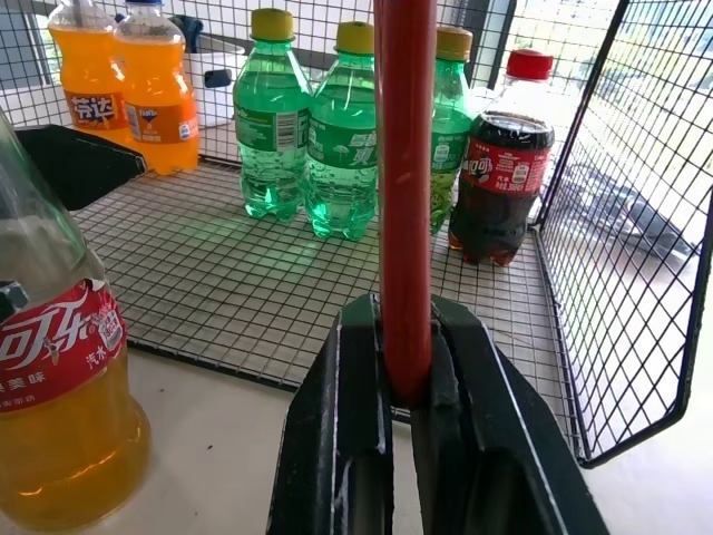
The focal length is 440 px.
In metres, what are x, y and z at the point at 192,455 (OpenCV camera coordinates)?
(-0.076, 0.088, 0.205)

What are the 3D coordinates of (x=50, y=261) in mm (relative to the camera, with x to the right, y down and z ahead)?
(-91, -2, 129)

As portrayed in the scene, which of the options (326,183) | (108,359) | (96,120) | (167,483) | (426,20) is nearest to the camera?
(426,20)

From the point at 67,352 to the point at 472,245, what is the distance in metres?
0.286

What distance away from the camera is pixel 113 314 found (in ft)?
0.513

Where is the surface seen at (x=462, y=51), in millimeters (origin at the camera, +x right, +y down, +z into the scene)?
(77, -153, 310)

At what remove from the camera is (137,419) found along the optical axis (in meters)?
0.188

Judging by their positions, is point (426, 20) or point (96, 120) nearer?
point (426, 20)

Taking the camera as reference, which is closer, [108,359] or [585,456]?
[108,359]

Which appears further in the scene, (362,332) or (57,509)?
(57,509)

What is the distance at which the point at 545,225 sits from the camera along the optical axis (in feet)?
1.340

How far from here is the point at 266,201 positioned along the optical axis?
36.9 cm

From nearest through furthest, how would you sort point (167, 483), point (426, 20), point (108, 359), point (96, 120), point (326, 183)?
point (426, 20)
point (108, 359)
point (167, 483)
point (326, 183)
point (96, 120)

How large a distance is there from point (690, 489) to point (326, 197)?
0.279 m

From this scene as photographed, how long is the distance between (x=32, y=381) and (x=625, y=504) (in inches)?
9.70

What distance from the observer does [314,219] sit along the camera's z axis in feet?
1.190

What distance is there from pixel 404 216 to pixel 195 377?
0.208 metres

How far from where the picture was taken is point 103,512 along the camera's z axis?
179 millimetres

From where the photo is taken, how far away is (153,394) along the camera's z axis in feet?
0.742

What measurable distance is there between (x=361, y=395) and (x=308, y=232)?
1.046 ft

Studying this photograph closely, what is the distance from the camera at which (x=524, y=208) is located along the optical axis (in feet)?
1.074

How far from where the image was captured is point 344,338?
7.2 cm

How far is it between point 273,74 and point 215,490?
0.273 meters
